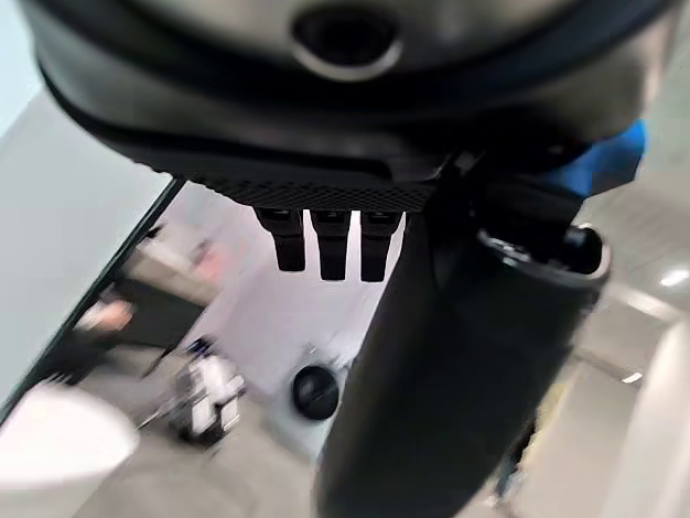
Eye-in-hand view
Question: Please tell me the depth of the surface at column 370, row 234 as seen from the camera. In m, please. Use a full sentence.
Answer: The camera is 0.14 m from the surface at column 370, row 234.

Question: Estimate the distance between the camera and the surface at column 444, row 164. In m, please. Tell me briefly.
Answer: I'd say 0.06 m.

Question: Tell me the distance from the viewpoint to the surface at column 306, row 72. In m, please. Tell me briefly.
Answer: I'd estimate 0.05 m.

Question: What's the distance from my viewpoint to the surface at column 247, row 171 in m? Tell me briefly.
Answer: Roughly 0.07 m from the viewpoint.

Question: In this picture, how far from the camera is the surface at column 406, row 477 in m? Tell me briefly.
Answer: 0.08 m or so.

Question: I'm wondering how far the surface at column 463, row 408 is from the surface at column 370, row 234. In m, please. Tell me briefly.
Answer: About 0.08 m apart.

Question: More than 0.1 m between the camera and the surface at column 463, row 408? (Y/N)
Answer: N

